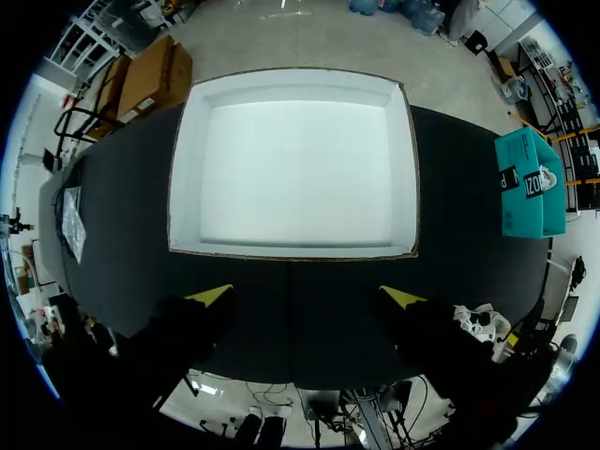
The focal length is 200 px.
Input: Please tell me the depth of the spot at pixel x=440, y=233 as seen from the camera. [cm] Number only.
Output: 35.0
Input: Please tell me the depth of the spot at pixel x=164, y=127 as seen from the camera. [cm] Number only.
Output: 35.0
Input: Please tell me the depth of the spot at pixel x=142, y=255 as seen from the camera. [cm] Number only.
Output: 35.9
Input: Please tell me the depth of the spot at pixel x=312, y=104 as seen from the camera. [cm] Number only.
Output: 34.3
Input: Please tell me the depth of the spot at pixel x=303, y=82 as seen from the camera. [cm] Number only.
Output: 28.4
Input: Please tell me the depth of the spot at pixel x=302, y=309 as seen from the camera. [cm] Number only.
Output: 35.7
